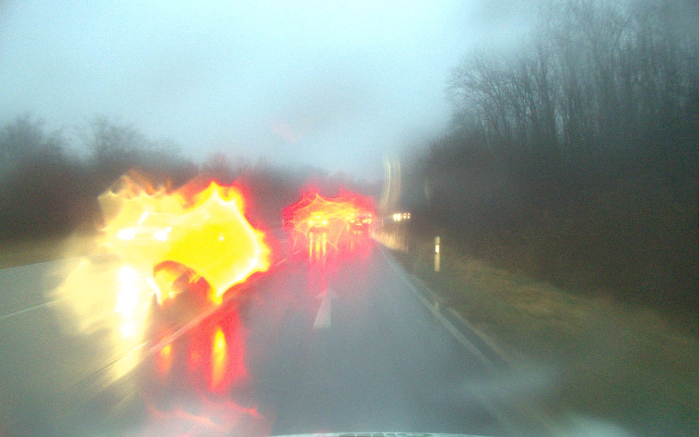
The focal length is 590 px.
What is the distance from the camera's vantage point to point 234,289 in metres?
11.6

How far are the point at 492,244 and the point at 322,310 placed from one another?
19030 mm

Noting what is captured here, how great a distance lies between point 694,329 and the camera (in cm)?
965

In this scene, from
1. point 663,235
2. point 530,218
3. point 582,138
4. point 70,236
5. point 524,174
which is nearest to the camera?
point 663,235

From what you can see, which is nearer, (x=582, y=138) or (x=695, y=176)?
(x=695, y=176)

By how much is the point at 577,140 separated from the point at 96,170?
34.9 meters

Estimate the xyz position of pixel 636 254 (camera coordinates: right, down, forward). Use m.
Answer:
(6.83, 0.92, 14.26)

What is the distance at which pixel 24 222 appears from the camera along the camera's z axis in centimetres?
2752

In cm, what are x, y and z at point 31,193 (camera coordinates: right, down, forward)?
(-1616, -103, 2933)

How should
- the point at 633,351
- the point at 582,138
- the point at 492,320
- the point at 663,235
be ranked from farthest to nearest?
1. the point at 582,138
2. the point at 663,235
3. the point at 492,320
4. the point at 633,351

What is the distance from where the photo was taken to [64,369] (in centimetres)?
582

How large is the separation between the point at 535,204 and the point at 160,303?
50.5ft

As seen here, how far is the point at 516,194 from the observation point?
25.7 m

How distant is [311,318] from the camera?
867 centimetres

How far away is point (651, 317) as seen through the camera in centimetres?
1004

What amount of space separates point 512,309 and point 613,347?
110 inches

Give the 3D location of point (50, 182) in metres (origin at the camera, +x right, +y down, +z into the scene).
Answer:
(-18.00, -1.80, 34.75)

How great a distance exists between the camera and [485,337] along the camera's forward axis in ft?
25.6

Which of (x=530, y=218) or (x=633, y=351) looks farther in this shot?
(x=530, y=218)

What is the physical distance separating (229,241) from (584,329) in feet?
21.9

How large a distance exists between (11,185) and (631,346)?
1191 inches

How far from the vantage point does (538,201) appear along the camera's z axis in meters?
22.7
